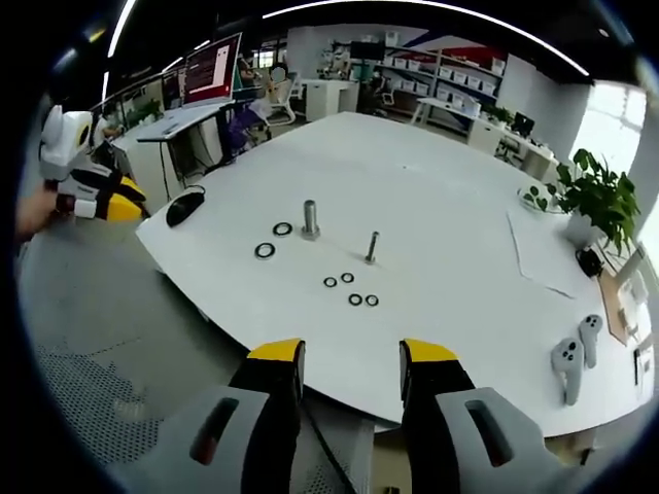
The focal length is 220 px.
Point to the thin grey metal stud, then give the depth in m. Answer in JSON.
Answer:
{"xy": [372, 247], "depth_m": 0.320}

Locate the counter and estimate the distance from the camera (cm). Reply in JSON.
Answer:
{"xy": [443, 237], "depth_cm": 40.0}

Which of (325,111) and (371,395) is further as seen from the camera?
(325,111)

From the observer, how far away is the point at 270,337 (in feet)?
0.82

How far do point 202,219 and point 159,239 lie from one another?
11.6 centimetres

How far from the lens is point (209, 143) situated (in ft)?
6.04

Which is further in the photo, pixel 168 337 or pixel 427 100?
pixel 427 100

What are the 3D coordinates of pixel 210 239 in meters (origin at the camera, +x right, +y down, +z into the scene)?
(-0.251, -0.016, 0.356)

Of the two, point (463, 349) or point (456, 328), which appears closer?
point (463, 349)

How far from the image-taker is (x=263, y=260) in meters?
0.33

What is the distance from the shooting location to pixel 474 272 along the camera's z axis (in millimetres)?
342

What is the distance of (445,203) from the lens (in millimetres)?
486

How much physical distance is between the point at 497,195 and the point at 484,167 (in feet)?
0.81

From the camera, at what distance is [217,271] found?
31.0cm

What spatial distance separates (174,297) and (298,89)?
4.35 metres

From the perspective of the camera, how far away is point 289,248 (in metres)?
0.35

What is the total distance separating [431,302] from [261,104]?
260.3cm

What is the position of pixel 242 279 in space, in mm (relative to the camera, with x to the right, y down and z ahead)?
(-154, 48, 304)

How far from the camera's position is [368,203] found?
0.45 meters
